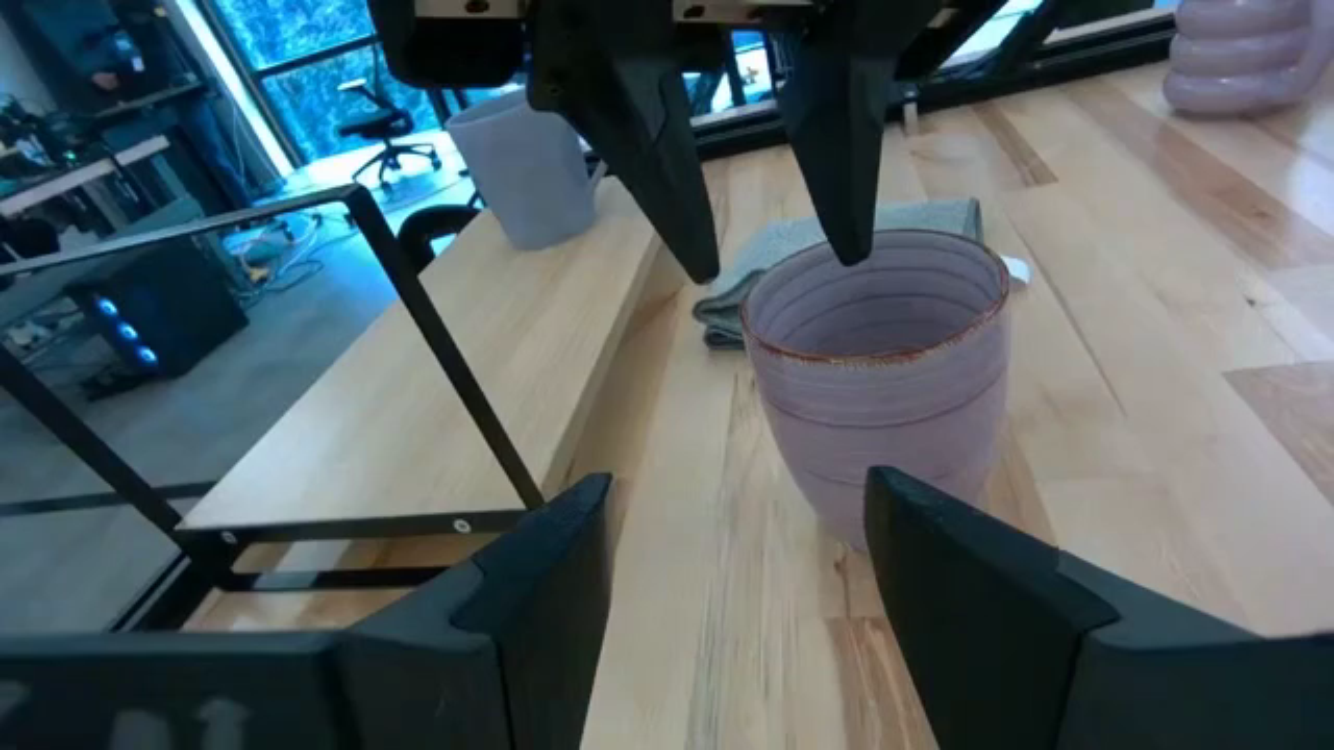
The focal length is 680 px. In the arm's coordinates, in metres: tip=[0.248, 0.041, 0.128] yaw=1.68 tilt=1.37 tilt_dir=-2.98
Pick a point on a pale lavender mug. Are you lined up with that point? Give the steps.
Pale lavender mug: pixel (878, 336)
Spot straight below the gripper: below the picture
Offset right in the picture ≈ 0.057 m
Offset up in the picture ≈ 0.160 m
Picture right, in the arm's axes = (cos(yaw), sin(yaw)) = (cos(1.68), sin(1.68)) = (-0.109, 0.994)
Picture up, in the arm's axes = (-sin(yaw), cos(yaw)) = (-0.994, -0.109)
Move = offset right * picture right + offset up * picture up = 0.057 * (-0.109, 0.994) + 0.160 * (-0.994, -0.109) = (-0.165, 0.039) m
Target = tip + move = (0.248, 0.041) + (-0.165, 0.039) = (0.083, 0.080) m
Distance to move = sqrt((-0.165)^2 + 0.039^2) = 0.170 m
Lined up (within 0.02 m)? 0.170 >= 0.02, so no
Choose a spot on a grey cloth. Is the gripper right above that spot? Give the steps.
Grey cloth: pixel (947, 211)
Spot straight below the gripper: below the picture
Offset right in the picture ≈ 0.146 m
Offset up in the picture ≈ 0.346 m
Picture right, in the arm's axes = (cos(yaw), sin(yaw)) = (cos(1.68), sin(1.68)) = (-0.109, 0.994)
Picture up, in the arm's axes = (-sin(yaw), cos(yaw)) = (-0.994, -0.109)
Move = offset right * picture right + offset up * picture up = 0.146 * (-0.109, 0.994) + 0.346 * (-0.994, -0.109) = (-0.360, 0.107) m
Target = tip + move = (0.248, 0.041) + (-0.360, 0.107) = (-0.112, 0.148) m
Distance to move = sqrt((-0.360)^2 + 0.107^2) = 0.376 m
Lined up (within 0.02 m)? 0.376 >= 0.02, so no
